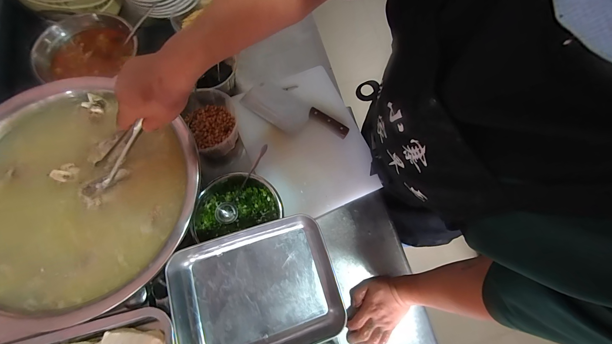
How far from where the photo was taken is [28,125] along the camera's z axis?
0.474m

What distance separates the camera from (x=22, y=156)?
46.4 centimetres

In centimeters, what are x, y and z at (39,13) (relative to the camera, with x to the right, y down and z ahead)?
(-69.3, -41.1, 66.8)

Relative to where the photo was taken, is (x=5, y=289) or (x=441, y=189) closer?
(x=441, y=189)

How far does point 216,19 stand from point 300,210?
428mm

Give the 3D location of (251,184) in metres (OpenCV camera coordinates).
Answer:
(-0.125, 0.029, 0.587)

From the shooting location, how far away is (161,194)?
459 millimetres

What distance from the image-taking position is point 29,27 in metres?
0.690

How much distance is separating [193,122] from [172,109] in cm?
29.4

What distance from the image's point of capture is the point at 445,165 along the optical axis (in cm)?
26.9

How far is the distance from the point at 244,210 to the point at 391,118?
0.397 m

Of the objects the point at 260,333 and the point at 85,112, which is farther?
the point at 85,112

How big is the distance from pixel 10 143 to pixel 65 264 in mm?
250

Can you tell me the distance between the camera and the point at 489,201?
231 mm

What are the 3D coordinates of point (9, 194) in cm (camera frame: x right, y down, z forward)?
(-51.5, 4.0, 44.7)

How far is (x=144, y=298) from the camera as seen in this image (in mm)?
429

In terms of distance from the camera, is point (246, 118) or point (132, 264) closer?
point (132, 264)

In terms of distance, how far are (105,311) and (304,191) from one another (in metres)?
0.424

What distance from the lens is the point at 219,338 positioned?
16.36 inches

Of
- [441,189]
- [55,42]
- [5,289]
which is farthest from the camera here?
[55,42]

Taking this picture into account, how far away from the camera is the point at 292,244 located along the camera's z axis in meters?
0.469

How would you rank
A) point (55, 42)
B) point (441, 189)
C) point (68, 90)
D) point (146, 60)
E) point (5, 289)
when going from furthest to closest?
point (55, 42) > point (68, 90) > point (5, 289) > point (146, 60) > point (441, 189)

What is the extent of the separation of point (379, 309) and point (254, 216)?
32.7 cm
